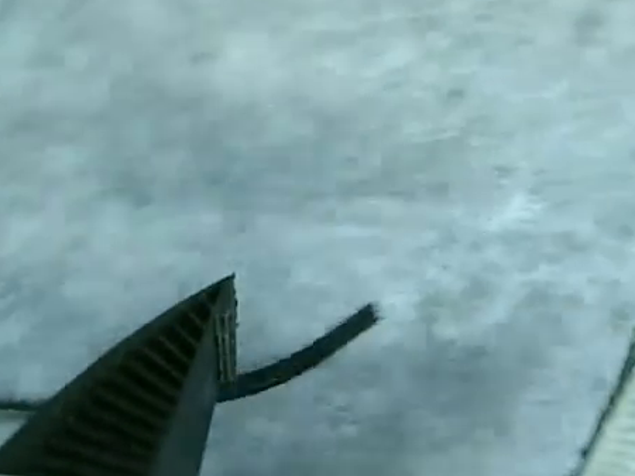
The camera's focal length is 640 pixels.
(1) Report the depth value at the spot at pixel (43, 177). A rough figure will do.
Solution: Depth: 13 centimeters.
(2) how far apart the spot at pixel (43, 177) and the spot at pixel (40, 403)
A rough figure will do.
Solution: approx 6 centimeters
(3) How far is the spot at pixel (566, 274) from the spot at pixel (14, 103)? A rough figure will do.
Solution: About 12 centimeters, straight-line.
(4) Which is further off, the spot at pixel (14, 103) or the spot at pixel (566, 274)?
Solution: The spot at pixel (566, 274), it's more distant.
(5) The spot at pixel (542, 81) is how far from the camera? A rough figure will do.
Solution: Approximately 12 centimeters.
(6) How far back from the lens is the spot at pixel (500, 228)? A rough figure will do.
Solution: 14 centimeters, roughly.
(7) From the camera, how far is the spot at pixel (177, 280)? A rough figure will do.
Solution: Maybe 14 centimeters.
(8) How far does the spot at pixel (40, 403) lie from the point of view of this shot? A rough figure will do.
Solution: Estimated at 15 centimeters.
